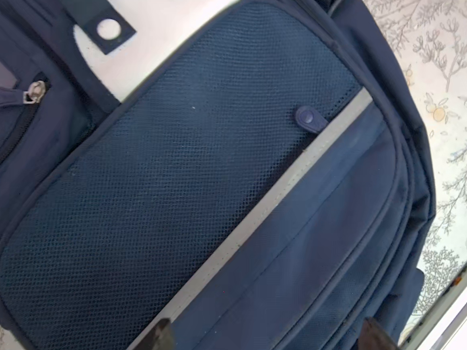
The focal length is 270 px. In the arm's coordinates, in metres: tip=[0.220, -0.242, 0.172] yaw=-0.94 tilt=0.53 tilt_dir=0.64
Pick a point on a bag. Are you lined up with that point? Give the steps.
Bag: pixel (163, 148)
Where the gripper would land: (266, 281)
Offset right in the picture ≈ -0.062 m
Offset up in the picture ≈ 0.073 m
Picture right, in the arm's axes = (cos(yaw), sin(yaw)) = (cos(-0.94), sin(-0.94)) = (0.590, -0.808)
Picture up, in the arm's axes = (-sin(yaw), cos(yaw)) = (0.808, 0.590)
Move = offset right × picture right + offset up × picture up = -0.062 × (0.590, -0.808) + 0.073 × (0.808, 0.590) = (0.022, 0.093) m
New position = tip + move = (0.220, -0.242) + (0.022, 0.093) = (0.242, -0.149) m
Distance to move = √(0.022² + 0.093²) = 0.096 m
Lined up (within 0.02 m)? 0.096 ≥ 0.02, so no
